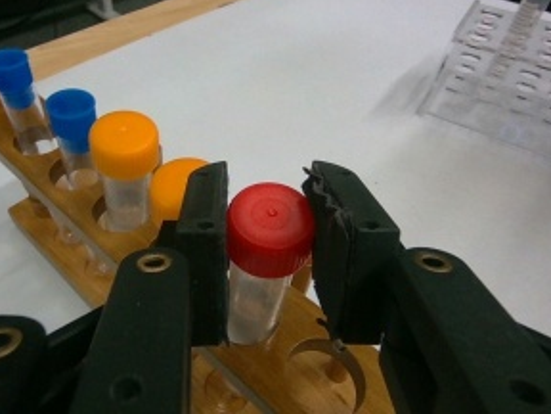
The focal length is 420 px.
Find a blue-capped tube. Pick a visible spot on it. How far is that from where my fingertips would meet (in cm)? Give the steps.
Where the fingertips would meet: at (265, 212), depth ≈ 11.4 cm
Blue-capped tube: at (4, 64), depth ≈ 16.0 cm
Forward = object depth - fingertip depth = 16.0 - 11.4 = 4.6 cm
Right of the fingertips ≈ -9.7 cm
Down from the fingertips ≈ -5.4 cm
Straight-line distance = sqrt(forward^2 + right^2 + down^2) = sqrt(4.6^2 + (-9.7)^2 + (-5.4)^2) = 12.0 cm
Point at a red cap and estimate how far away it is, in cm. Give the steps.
Pixel: (270, 219)
Edge pixels: (270, 183), (270, 276)
Apparent span = 276 - 183 = 93 px
Real span ≈ 2.1 cm
Depth = focal length * real span / apparent span = 420 * 2.1 / 93 = 9.5 cm
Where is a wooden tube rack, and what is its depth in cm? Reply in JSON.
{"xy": [287, 374], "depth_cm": 11.9}
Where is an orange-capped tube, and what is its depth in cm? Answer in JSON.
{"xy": [123, 135], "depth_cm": 11.8}
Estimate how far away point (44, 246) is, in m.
0.226
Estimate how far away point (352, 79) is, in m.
0.391
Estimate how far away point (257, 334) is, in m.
0.116
